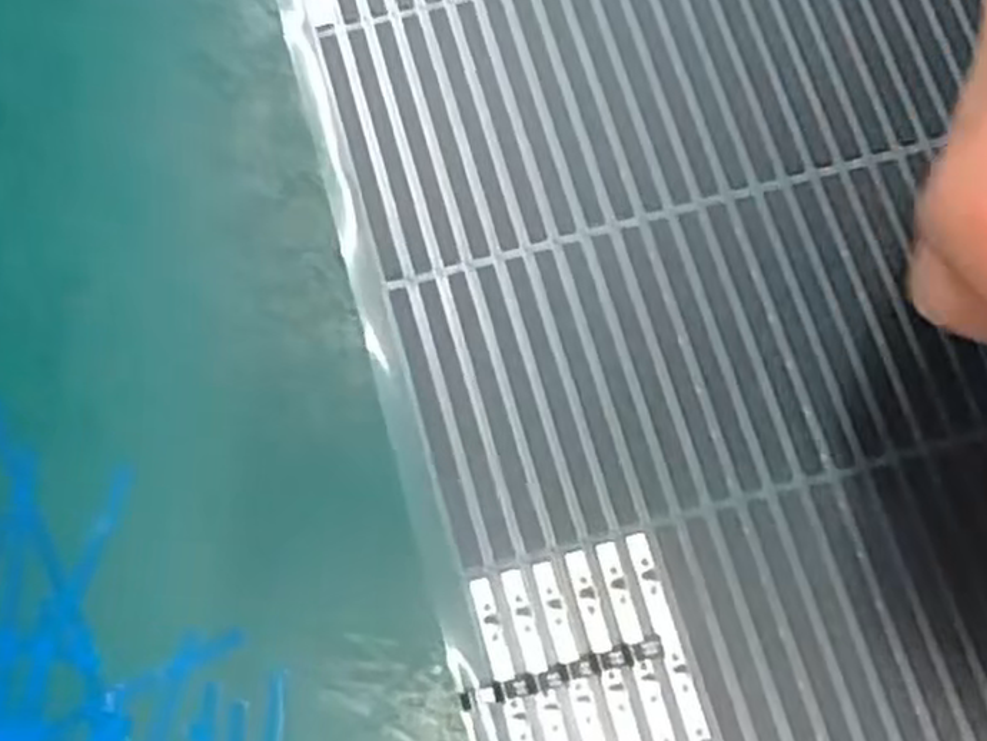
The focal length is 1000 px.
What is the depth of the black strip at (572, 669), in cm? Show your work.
Endpoints: (460, 704), (662, 646)
Actual span: about 4.0 cm
Apparent span = sqrt((662 - 460)^2 + (704 - 646)^2) = 210 px
Depth = focal length * actual span / apparent span = 1000 * 4.0 / 210 = 19.0 cm
